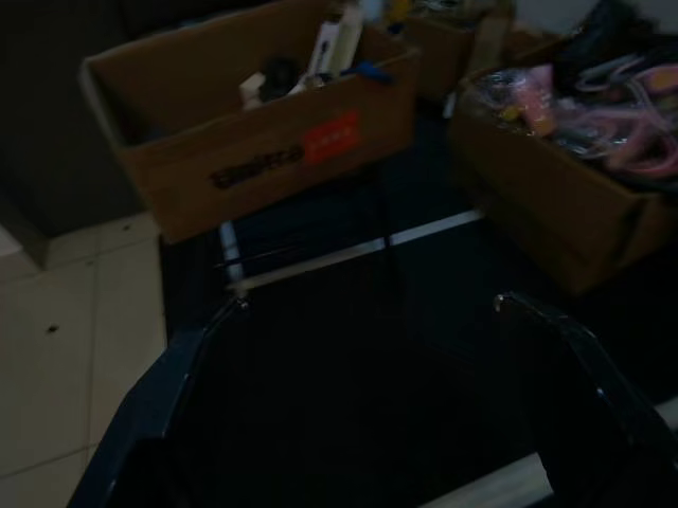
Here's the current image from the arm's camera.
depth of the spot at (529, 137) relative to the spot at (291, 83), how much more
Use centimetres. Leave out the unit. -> 18.1
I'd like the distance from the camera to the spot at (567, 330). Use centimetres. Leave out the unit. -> 8.3
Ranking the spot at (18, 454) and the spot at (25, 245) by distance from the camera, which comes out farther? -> spot at (25, 245)
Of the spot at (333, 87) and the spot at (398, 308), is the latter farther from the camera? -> yes
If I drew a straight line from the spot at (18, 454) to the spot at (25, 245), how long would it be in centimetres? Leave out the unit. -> 56.3
